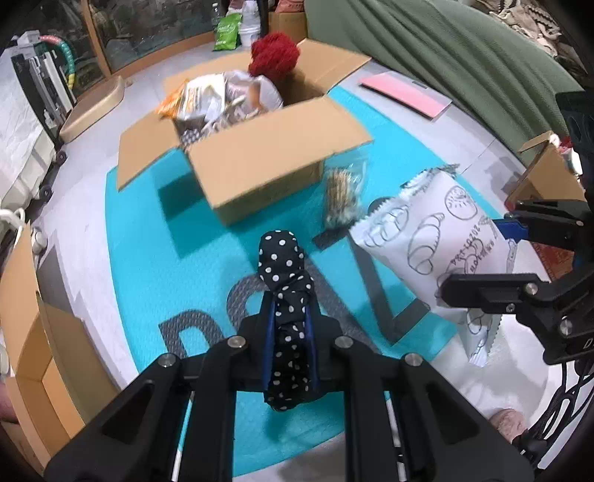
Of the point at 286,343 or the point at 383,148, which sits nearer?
the point at 286,343

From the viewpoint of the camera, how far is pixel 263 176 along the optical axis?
16.7 centimetres

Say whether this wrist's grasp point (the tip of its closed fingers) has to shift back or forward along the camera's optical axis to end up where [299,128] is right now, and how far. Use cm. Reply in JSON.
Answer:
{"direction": "forward", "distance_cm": 5.7}

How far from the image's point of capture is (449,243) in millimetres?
87

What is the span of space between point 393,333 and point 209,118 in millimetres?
327

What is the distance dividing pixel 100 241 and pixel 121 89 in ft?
3.09

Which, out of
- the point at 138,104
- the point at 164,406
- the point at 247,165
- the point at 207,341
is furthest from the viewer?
the point at 138,104

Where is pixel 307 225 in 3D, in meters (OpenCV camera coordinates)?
(0.023, -0.016, 0.305)

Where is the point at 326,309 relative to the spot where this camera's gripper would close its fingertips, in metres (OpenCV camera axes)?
(0.042, 0.048, 0.119)

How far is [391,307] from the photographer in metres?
0.24

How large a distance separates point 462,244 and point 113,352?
0.39m

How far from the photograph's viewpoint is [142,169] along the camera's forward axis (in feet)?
0.56

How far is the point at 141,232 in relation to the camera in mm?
310

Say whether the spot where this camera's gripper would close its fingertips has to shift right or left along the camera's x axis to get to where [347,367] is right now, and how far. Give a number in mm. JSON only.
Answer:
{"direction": "right", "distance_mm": 20}

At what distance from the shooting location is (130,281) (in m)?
0.27

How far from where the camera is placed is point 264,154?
17.5cm

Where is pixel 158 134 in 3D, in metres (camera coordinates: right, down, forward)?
(-0.140, -0.110, 0.197)

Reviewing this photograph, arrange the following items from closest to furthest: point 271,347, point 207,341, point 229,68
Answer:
point 271,347 → point 207,341 → point 229,68

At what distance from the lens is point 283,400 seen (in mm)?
94

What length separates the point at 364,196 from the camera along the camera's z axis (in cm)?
32.5

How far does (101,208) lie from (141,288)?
0.787 ft

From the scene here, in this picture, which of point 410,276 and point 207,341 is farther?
point 207,341

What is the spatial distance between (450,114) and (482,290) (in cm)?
70.5

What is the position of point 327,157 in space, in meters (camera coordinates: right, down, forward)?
(0.031, -0.066, 0.179)

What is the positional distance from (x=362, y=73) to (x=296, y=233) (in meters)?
0.68

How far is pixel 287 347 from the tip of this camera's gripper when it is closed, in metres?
0.04

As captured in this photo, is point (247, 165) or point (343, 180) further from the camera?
point (343, 180)
